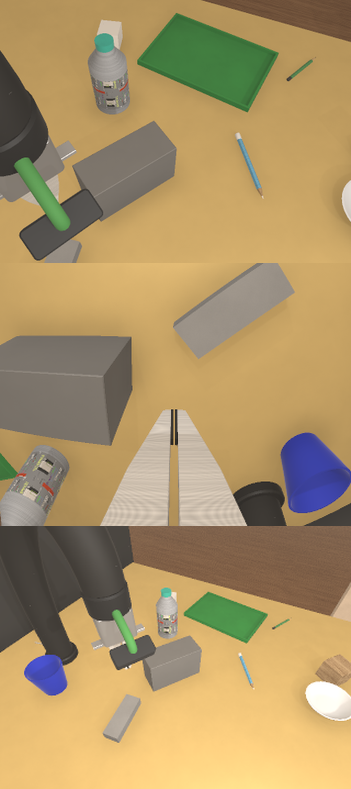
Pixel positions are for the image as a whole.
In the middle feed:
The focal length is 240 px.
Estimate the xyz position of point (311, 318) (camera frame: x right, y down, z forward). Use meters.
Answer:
(0.143, -0.078, 0.216)

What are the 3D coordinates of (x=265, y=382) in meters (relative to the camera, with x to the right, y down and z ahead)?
(0.100, -0.013, 0.254)

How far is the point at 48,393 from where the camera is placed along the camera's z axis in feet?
0.53

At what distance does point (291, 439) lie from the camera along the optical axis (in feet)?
0.95

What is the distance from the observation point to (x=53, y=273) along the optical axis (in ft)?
0.66

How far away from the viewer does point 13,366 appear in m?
0.16

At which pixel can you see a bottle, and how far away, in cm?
(31,495), 24.1 cm

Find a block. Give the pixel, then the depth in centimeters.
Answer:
(233, 306), 19.5 centimeters

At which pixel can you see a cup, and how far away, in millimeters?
(307, 464), 236 millimeters

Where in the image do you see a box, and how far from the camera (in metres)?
[55,386], 0.158 metres

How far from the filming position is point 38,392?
0.527 feet

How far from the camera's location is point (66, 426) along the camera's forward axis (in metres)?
0.17

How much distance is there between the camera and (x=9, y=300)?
21.3 centimetres

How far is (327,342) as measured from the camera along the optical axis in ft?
0.74

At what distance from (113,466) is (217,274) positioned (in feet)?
0.91
